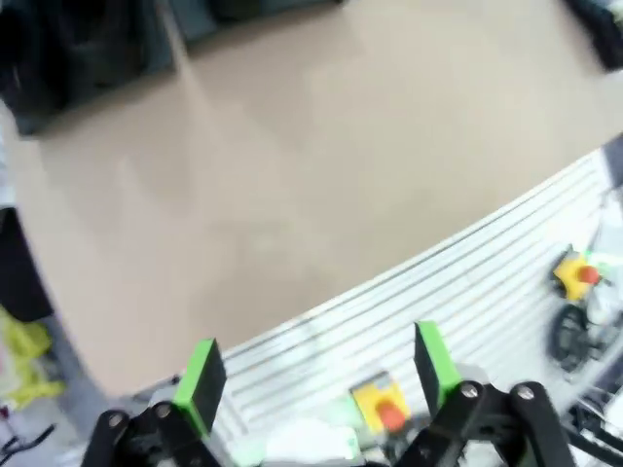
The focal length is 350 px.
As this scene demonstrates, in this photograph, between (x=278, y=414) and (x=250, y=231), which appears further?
(x=278, y=414)

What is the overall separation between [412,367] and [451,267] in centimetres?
19.5

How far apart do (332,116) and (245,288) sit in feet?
0.774

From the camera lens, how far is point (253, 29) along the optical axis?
0.400 meters

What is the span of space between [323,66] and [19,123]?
1.286 ft

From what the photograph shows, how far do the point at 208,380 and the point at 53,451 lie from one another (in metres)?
1.916

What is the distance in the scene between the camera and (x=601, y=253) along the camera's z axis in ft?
2.019

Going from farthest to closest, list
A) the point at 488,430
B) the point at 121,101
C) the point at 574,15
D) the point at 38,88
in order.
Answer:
the point at 574,15 > the point at 121,101 > the point at 38,88 > the point at 488,430

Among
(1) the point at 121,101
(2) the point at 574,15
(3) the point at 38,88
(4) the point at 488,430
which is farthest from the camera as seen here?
(2) the point at 574,15

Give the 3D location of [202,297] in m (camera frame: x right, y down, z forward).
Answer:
(-0.132, 0.067, 0.404)

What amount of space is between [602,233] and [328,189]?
2.263 ft

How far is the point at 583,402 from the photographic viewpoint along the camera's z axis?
2.153 ft

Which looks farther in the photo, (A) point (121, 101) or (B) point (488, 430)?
(A) point (121, 101)

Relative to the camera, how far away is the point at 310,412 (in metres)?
0.567

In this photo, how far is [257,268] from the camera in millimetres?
413

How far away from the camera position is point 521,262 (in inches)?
24.70

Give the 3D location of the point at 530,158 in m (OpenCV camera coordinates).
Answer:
(0.340, -0.130, 0.472)

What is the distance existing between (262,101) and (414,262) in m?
0.363

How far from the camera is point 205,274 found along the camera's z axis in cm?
40.4

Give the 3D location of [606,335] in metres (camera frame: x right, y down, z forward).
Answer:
(0.754, 0.243, 0.656)

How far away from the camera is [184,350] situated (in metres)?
0.402

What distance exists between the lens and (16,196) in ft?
1.168

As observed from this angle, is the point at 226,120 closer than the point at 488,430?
No
